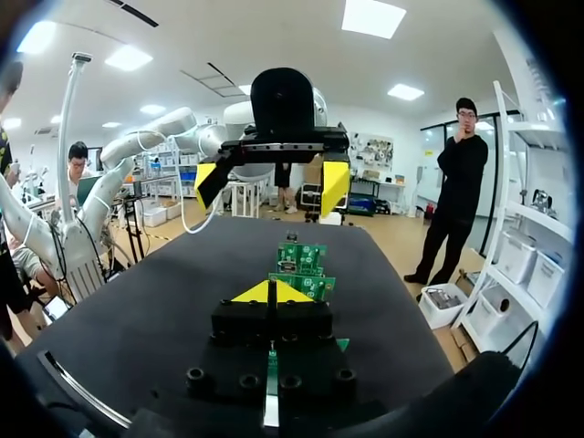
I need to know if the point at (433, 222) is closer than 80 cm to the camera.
No.
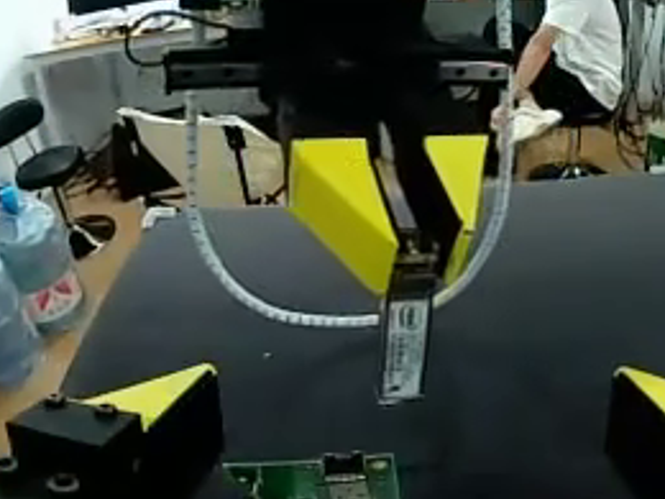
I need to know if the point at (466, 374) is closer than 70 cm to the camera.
Yes.
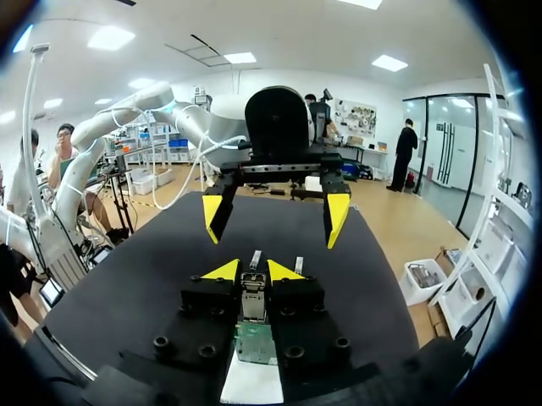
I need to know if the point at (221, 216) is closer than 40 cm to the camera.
Yes.
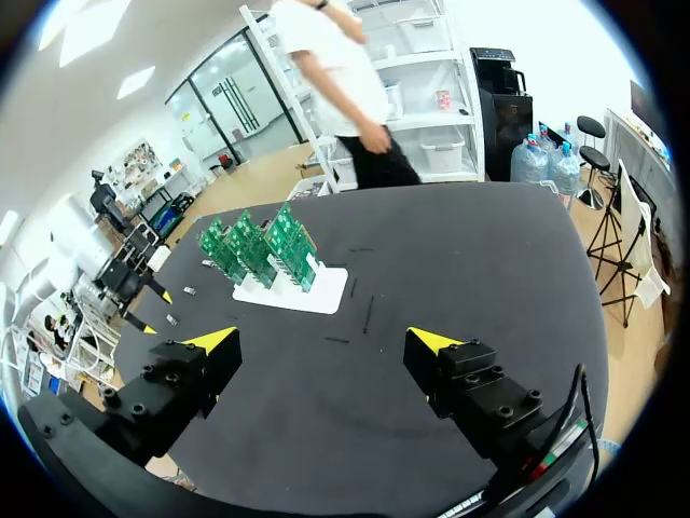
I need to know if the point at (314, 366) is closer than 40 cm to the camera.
Yes.
